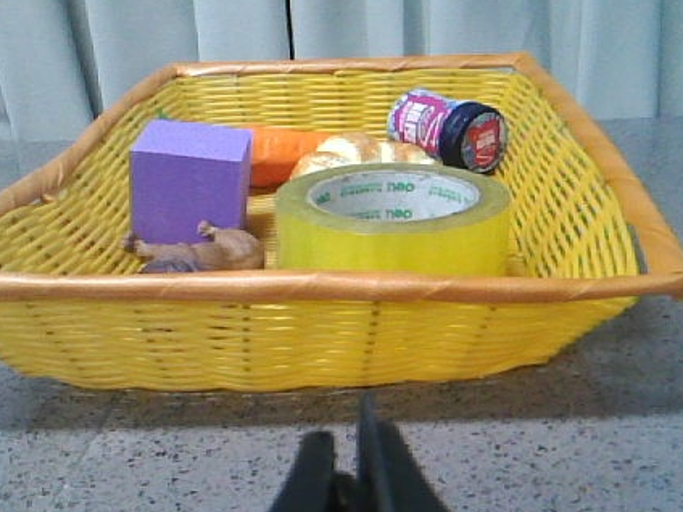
- For this image, determine the depth of the yellow basket at (313, 329). I need it in m. Round it. Just the number.
= 0.29
- Depth of the spot at pixel (421, 451) from the viewer? I need it in m. Round it. Just the number.
= 0.28
- Depth check: is the spot at pixel (57, 280) in front of the spot at pixel (564, 261) from the camera's point of view? Answer yes or no.
= Yes.
- is the spot at pixel (266, 277) more distant from the lens than the spot at pixel (509, 15)
Answer yes or no.
= No.
- Is the spot at pixel (500, 128) more distant from the camera than 0.8 m? Answer yes or no.
= No.
- please estimate depth for the spot at pixel (81, 313)
I need it in m. Round it. Just the number.
= 0.29
